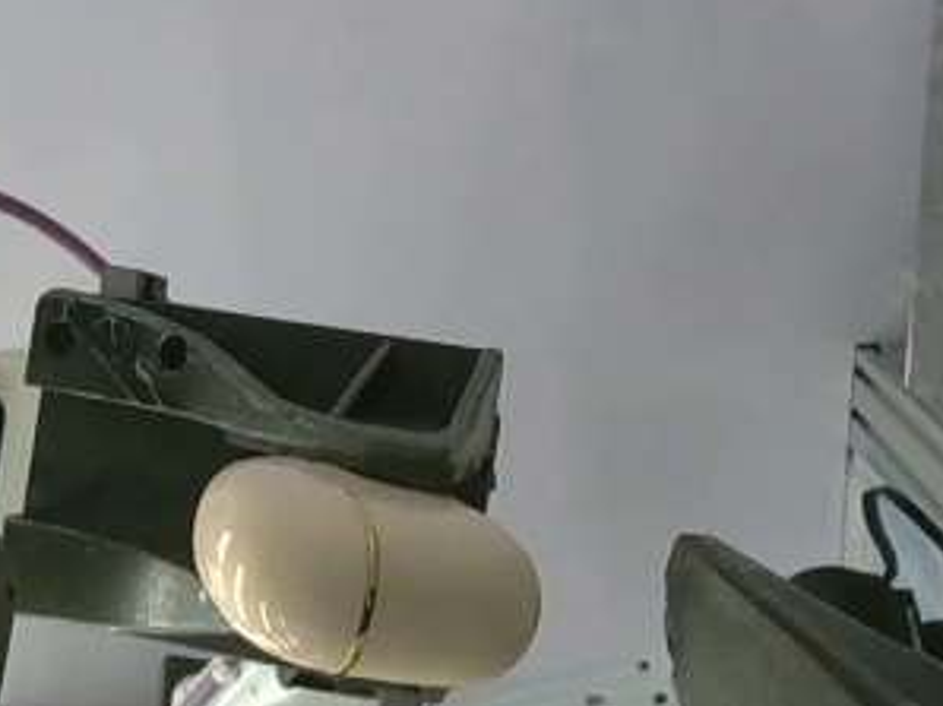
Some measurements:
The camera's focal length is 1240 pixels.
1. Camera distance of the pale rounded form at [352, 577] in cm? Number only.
15.6
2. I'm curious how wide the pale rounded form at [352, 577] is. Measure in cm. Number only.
2.6
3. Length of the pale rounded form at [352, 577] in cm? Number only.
4.8
